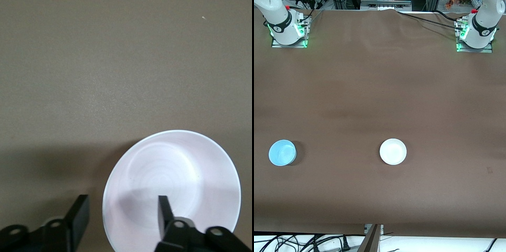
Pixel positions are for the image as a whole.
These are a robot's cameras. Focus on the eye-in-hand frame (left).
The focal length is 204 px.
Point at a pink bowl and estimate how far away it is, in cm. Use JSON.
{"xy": [176, 173], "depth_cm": 20.2}
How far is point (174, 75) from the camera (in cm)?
20.3
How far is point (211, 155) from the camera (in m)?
0.184
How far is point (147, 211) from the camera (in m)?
0.199
